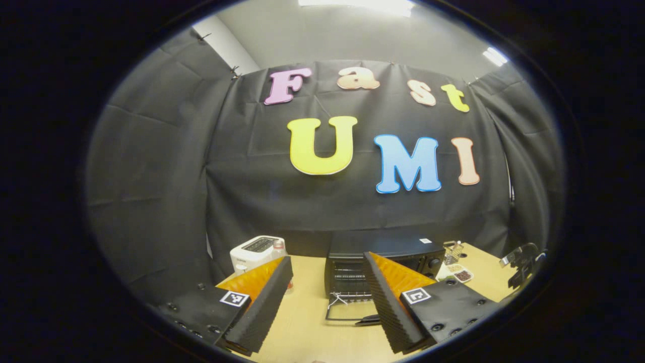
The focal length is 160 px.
Pixel (425, 182) sits 69.4 cm from the camera.
Pixel (459, 208) sits 64.8 cm from the camera.
Pixel (441, 91) sits 72.9 cm from the camera.
Pixel (395, 282) sits 8.4 cm from the camera.
Pixel (314, 123) sits 79.1 cm from the camera.
Pixel (235, 203) sits 78.4 cm from the camera.
The photo places pixel (243, 113) at a depth of 84.3 cm.
